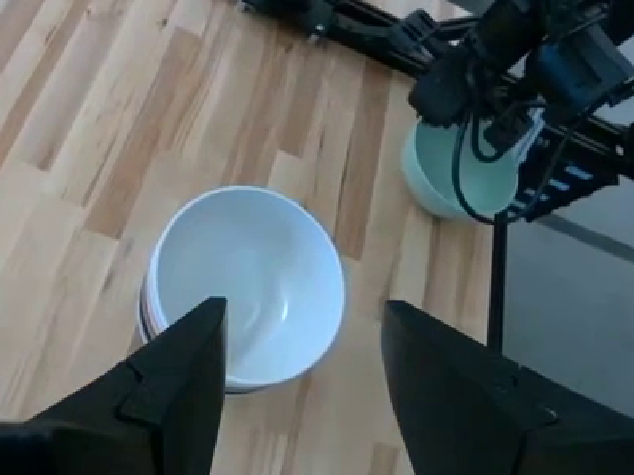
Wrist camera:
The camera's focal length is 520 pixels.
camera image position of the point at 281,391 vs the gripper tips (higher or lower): Lower.
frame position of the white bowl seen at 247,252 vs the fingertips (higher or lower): Higher.
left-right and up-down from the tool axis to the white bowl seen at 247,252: 3 cm left and 11 cm down.
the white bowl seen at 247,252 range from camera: 43 cm.
